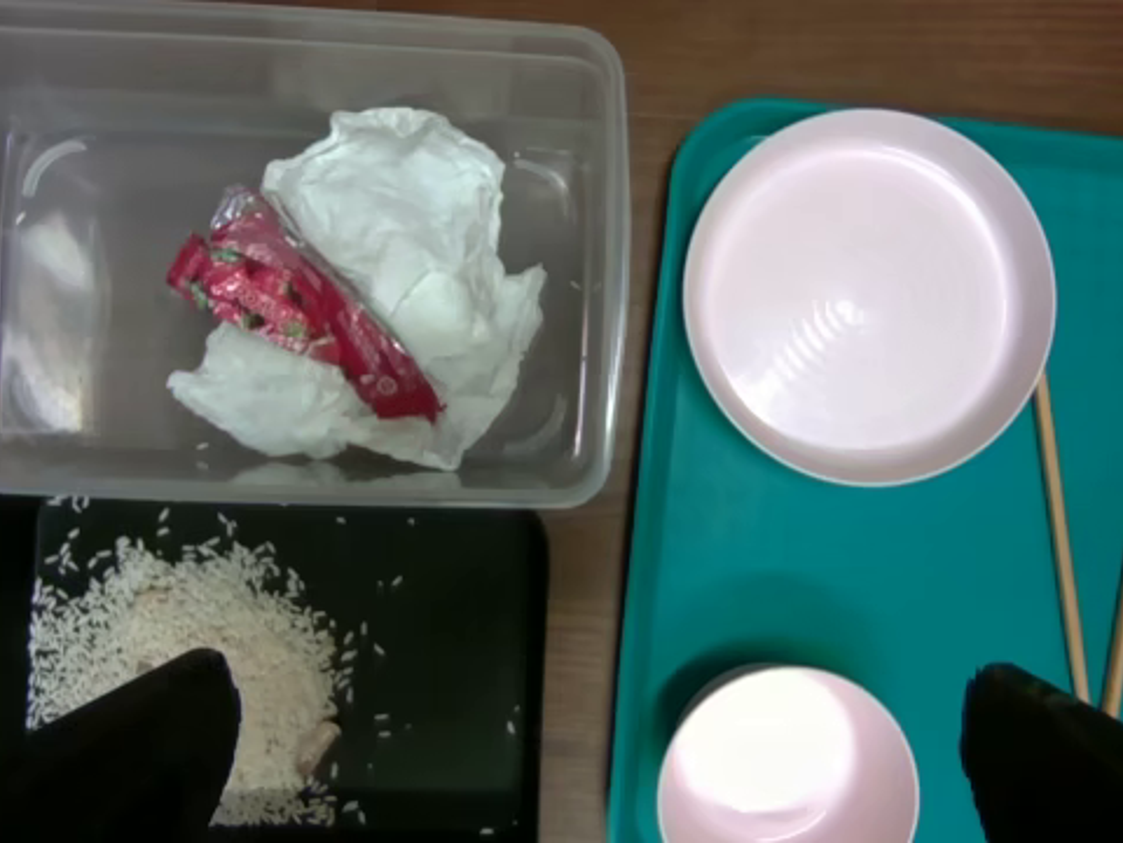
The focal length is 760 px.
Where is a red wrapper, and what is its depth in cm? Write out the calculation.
Pixel: (251, 270)
Opposite edges: (208, 237), (428, 384)
Size in the image = sqrt((428 - 208)^2 + (384 - 237)^2) = 265 px
Real size ≈ 11.7 cm
Depth = focal length * real size / size in the image = 760 * 11.7 / 265 = 33.6 cm
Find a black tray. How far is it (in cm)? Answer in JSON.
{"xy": [448, 785], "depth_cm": 38.3}
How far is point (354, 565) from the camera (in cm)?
38.3
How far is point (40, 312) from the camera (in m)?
0.374
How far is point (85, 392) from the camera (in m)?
0.378
